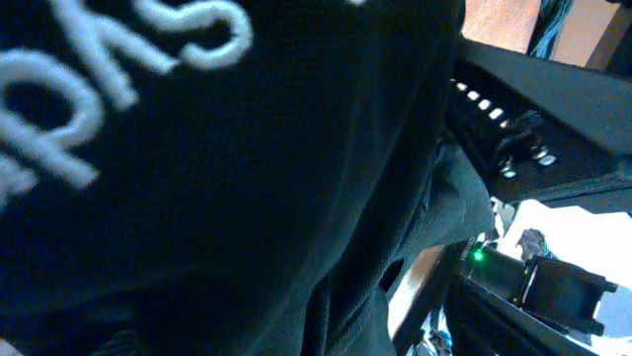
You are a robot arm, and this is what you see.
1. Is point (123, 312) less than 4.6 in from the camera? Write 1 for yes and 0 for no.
1
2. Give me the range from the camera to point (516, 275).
399 mm from the camera.
